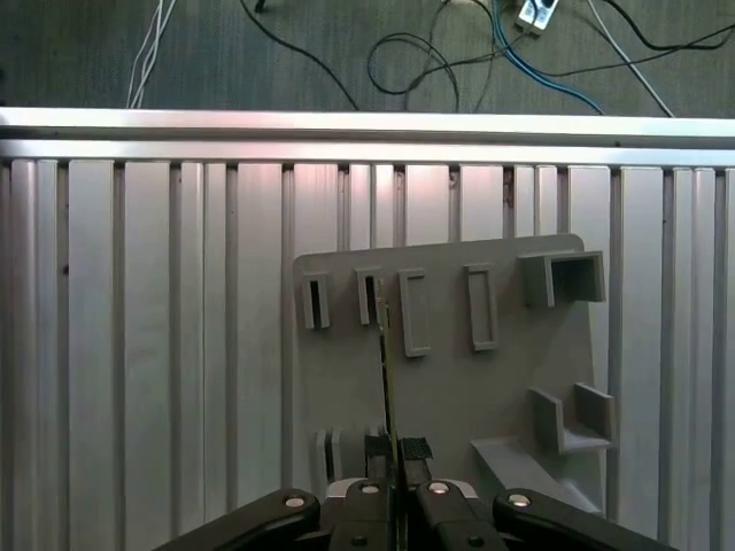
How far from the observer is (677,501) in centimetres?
33.3

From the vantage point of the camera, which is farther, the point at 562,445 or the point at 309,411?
the point at 309,411

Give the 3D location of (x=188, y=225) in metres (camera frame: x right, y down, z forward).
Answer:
(-0.125, -0.040, 0.322)

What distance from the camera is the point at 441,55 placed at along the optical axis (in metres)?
1.166

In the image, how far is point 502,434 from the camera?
0.322m

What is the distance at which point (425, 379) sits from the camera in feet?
1.051

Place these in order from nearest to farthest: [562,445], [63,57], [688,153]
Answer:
1. [562,445]
2. [688,153]
3. [63,57]

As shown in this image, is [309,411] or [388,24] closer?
[309,411]

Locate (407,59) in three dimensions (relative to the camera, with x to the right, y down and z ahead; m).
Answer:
(0.107, -0.574, 1.164)

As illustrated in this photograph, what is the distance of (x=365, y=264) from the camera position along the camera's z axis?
0.316m

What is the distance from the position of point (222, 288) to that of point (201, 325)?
0.030 m

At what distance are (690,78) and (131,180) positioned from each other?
4.676ft

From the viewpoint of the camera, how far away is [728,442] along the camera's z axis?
0.333 metres

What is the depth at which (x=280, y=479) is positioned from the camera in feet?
1.063

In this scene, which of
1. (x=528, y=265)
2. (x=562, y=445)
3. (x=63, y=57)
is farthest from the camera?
(x=63, y=57)

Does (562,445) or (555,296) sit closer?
(562,445)

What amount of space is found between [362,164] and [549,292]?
0.505ft

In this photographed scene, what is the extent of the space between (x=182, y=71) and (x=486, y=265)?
3.720 feet

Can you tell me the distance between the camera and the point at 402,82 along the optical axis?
116.6 cm

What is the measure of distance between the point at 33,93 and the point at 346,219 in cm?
124.4

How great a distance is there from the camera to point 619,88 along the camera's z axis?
1.183m

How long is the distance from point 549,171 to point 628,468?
226mm

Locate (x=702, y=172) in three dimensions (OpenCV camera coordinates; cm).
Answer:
(24.8, -8.1, 33.1)
